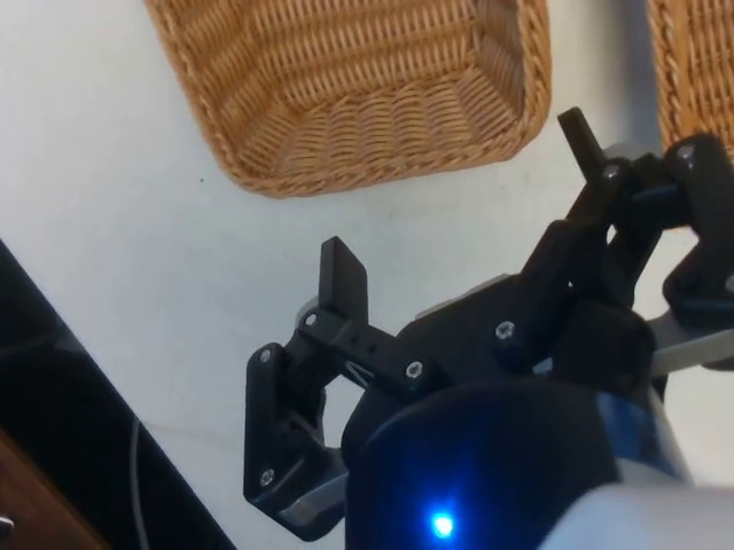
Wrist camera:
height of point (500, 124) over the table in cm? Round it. Its height is 5 cm.
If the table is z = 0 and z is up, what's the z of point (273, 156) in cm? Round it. It's 4 cm up.
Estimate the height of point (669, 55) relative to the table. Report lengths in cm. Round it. Its height is 6 cm.
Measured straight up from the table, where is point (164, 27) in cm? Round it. Its height is 6 cm.
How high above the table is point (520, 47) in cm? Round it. It's 6 cm up.
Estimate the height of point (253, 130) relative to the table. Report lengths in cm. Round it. Its height is 4 cm.
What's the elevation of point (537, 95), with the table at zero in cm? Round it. Its height is 6 cm.
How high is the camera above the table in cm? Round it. It's 42 cm up.
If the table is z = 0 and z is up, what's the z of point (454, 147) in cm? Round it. Its height is 6 cm.
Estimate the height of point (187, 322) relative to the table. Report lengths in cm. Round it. Its height is 0 cm.
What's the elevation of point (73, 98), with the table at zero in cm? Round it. It's 0 cm up.
